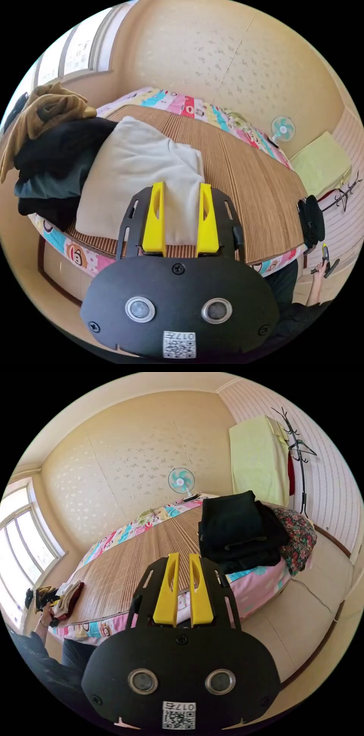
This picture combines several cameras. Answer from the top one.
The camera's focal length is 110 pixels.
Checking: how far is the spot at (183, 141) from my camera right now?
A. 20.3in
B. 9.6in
A

